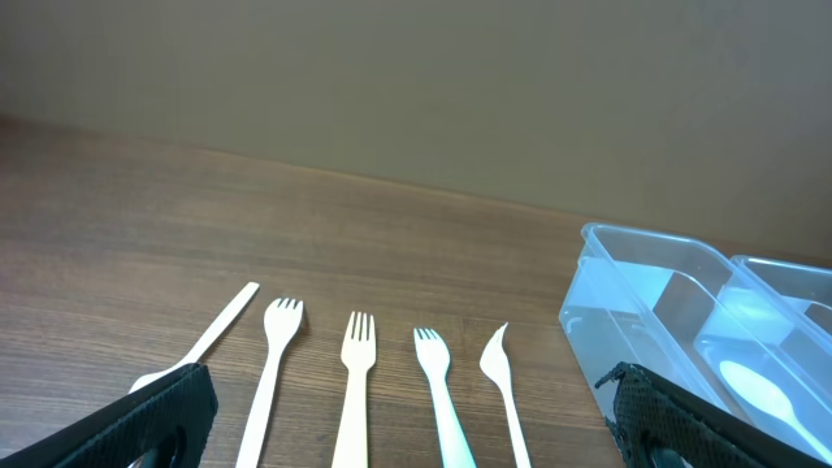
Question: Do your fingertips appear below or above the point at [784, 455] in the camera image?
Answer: above

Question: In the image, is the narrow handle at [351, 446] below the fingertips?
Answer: yes

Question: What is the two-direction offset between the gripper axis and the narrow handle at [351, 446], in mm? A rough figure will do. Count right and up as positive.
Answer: [-39, -158]

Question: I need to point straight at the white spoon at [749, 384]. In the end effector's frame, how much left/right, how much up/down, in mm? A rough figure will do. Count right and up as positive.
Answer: [279, -193]

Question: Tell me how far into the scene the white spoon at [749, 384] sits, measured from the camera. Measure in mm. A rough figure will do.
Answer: 349

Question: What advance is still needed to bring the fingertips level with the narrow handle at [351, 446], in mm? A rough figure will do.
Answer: 104

